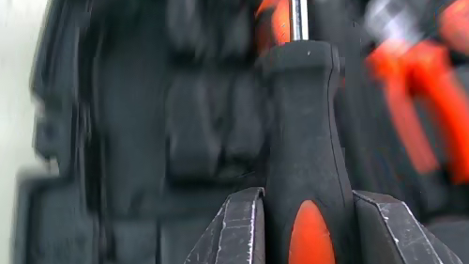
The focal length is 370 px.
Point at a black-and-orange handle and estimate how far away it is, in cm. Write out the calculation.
Position in the image: (309, 202)
Opposite edges: (266, 184), (347, 175)
Span in the image = √((347 − 266)² + (184 − 175)²) = 81 px
Actual span ≈ 1.9 cm
Depth = focal length × actual span ÷ span in the image = 370 × 1.9 ÷ 81 = 8.7 cm
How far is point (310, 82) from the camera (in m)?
0.096
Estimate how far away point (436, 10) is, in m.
0.231
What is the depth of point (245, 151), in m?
0.168
